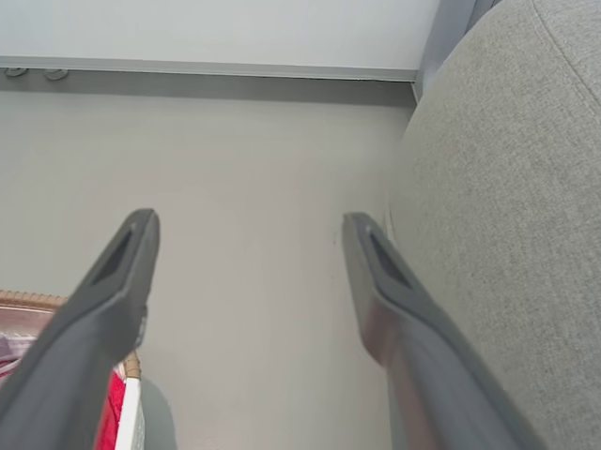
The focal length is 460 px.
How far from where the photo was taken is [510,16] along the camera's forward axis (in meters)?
0.32

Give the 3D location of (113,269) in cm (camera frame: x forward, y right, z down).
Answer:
(8.8, -3.7, 0.9)

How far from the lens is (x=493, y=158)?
10.91 inches

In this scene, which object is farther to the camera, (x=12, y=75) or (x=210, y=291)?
(x=12, y=75)

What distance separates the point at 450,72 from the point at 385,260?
29.8cm

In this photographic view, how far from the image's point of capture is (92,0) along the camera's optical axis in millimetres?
551

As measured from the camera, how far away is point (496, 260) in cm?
26.0

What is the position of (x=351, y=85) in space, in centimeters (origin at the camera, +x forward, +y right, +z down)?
(74.2, 8.1, -22.3)

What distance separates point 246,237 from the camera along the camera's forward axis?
560 millimetres

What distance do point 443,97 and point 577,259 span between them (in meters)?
0.17

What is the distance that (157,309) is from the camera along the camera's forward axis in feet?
1.62

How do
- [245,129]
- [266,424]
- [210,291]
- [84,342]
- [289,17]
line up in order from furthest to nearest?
[245,129] → [289,17] → [210,291] → [266,424] → [84,342]

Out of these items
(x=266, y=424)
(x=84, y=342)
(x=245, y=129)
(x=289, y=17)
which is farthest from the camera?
(x=245, y=129)

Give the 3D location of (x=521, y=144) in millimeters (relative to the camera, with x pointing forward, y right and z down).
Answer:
(262, 117, -43)

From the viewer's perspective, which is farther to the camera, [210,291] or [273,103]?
[273,103]

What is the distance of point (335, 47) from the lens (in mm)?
627

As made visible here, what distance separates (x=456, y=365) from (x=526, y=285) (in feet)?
0.60

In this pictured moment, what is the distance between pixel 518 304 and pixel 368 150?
44.6cm

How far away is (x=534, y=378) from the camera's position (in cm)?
22.3

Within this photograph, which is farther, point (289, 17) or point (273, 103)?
point (273, 103)

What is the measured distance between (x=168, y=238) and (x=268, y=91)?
0.31 m

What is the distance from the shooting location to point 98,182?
23.11 inches

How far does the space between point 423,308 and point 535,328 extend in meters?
0.17
